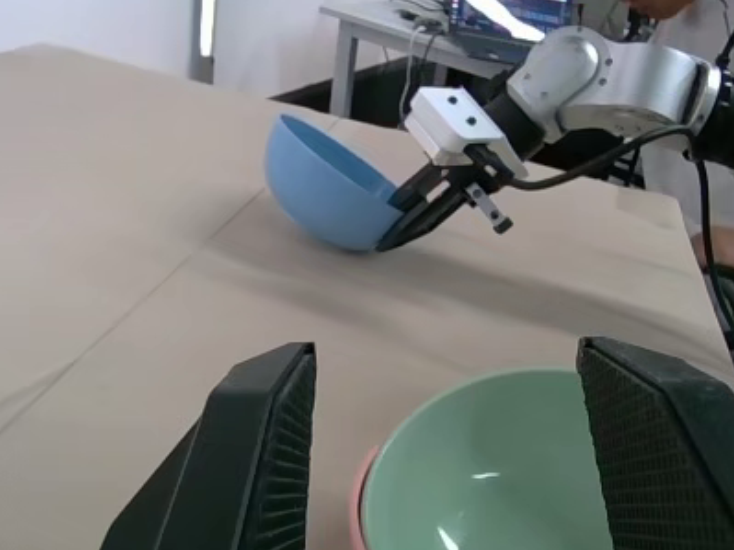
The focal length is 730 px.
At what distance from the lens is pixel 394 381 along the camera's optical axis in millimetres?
418

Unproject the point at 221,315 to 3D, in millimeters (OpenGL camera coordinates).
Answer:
(-90, -25, -453)

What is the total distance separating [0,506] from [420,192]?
0.311 m

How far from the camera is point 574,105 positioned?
0.462m

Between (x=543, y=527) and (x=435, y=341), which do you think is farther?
(x=435, y=341)

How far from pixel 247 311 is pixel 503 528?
0.724 ft

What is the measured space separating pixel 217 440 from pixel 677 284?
59.9cm

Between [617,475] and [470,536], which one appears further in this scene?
[470,536]

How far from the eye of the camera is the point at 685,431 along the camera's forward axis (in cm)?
6.8

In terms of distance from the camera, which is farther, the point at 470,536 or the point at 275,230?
the point at 275,230

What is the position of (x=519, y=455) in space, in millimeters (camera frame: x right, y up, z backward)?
(66, -78, -308)

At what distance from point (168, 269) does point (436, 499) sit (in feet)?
0.886

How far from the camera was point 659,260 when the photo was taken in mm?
645

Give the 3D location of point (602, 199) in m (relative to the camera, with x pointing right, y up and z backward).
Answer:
(0.253, 0.081, -0.777)

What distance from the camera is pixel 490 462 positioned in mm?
309

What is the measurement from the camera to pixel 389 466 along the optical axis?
0.279m

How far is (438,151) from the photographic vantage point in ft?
1.449

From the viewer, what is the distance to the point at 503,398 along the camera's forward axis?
30.5 centimetres

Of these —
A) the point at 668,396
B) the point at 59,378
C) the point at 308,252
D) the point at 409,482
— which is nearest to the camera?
the point at 668,396

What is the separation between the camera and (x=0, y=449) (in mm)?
332

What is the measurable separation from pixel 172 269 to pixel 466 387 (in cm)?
26.2

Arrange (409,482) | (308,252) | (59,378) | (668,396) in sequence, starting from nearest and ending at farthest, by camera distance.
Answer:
(668,396) → (409,482) → (59,378) → (308,252)

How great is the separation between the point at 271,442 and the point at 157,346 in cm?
36.3
